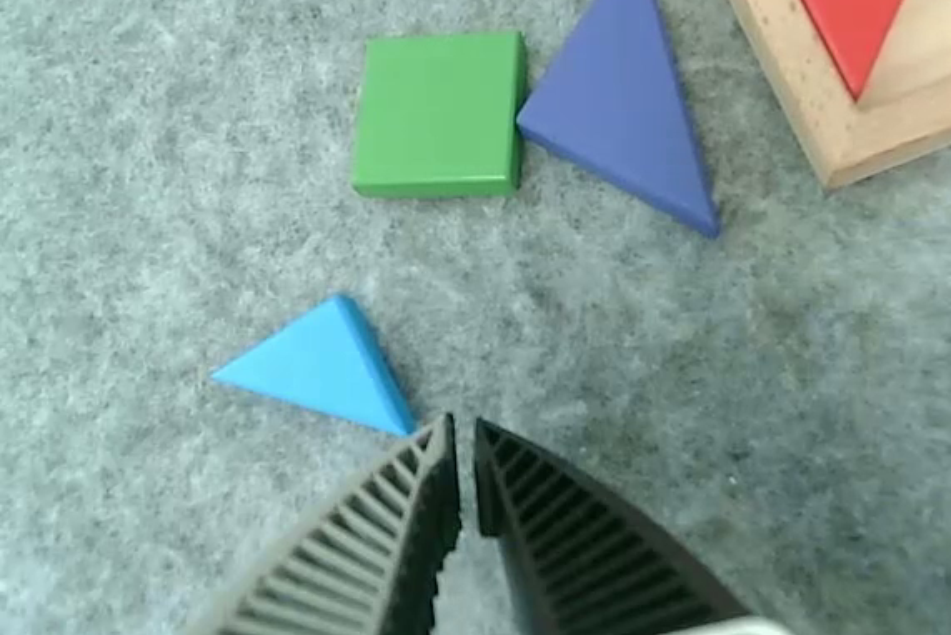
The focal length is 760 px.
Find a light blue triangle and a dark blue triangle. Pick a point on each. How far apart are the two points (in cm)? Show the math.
Light blue triangle: at (322, 364), depth: about 14.9 cm
Dark blue triangle: at (627, 94), depth: about 15.5 cm
Offset in the image plane: about 8.2 cm
Depth offset = 15.5 - 14.9 = 0.6 cm
Total distance = sqrt(offset in the image plane^2 + depth offset^2) = sqrt(8.2^2 + 0.6^2) = 8.2 cm
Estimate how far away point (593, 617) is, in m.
0.08
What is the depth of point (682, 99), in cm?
15.2
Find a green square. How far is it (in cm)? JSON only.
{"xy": [438, 112], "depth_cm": 16.1}
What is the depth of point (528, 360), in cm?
15.2
